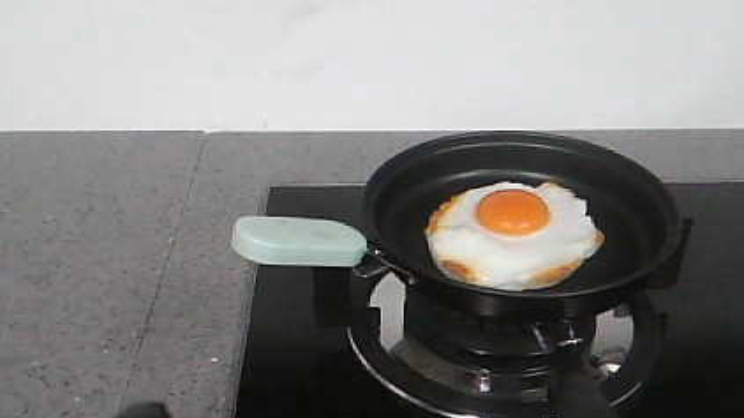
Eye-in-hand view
Which horizontal direction in the image must a gripper holding the fried egg at (508, 235) go to deliver it to the pale green handle at (281, 240), left or right?

left

With zero at the image's left edge, would a horizontal ruler reading at the fried egg at (508, 235) exceed one at the pale green handle at (281, 240)?

yes

